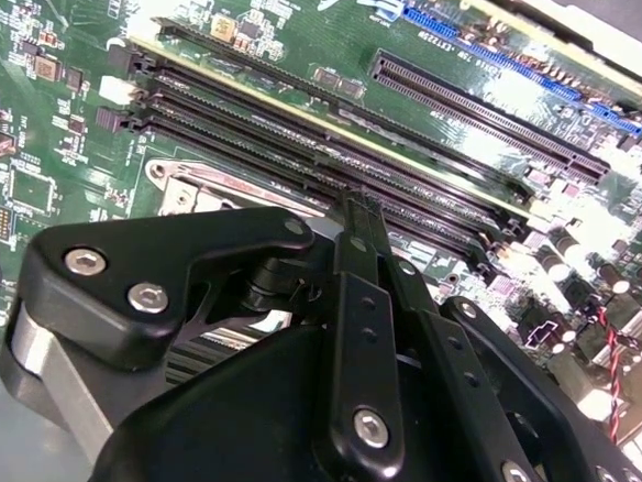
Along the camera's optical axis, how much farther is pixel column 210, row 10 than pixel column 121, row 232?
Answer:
approx. 5.5 cm
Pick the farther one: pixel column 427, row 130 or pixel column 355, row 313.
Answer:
pixel column 427, row 130
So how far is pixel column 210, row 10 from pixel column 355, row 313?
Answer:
approx. 10.9 cm
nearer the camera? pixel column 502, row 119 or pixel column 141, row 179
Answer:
pixel column 502, row 119
